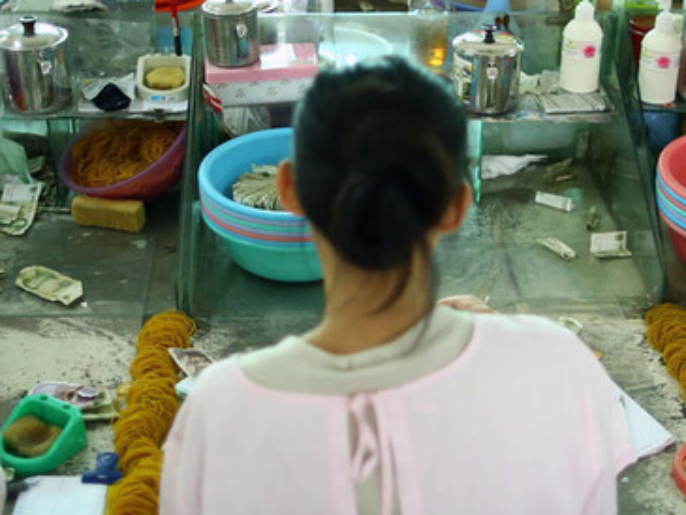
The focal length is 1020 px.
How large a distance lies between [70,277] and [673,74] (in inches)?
57.5

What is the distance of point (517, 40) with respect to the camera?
2.38 metres

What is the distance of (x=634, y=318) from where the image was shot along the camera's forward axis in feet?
7.30

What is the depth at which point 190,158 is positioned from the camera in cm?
230

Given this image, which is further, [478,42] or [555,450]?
[478,42]

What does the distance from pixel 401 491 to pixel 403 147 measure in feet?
1.34

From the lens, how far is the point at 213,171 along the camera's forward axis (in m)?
2.29

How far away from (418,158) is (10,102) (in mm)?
1572

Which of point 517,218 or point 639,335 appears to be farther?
point 517,218

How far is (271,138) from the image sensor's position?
2372mm

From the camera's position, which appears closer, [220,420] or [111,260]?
[220,420]

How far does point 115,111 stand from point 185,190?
0.31 m

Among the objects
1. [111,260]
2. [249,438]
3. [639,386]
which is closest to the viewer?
[249,438]

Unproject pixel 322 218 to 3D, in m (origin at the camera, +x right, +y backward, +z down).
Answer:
(-0.02, -1.21, -0.05)

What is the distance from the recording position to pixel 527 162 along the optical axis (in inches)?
108

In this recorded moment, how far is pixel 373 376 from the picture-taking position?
120 cm

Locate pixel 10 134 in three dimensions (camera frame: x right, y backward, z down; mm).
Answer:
(-857, -2697, -322)

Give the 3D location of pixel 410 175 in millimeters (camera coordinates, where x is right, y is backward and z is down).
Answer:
(77, -1138, -92)

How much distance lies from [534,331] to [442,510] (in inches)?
9.7

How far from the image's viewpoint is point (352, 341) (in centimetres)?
125

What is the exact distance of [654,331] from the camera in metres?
2.15

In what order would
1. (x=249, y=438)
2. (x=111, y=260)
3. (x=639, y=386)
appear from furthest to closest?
(x=111, y=260)
(x=639, y=386)
(x=249, y=438)

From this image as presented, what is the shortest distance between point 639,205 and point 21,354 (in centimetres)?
139
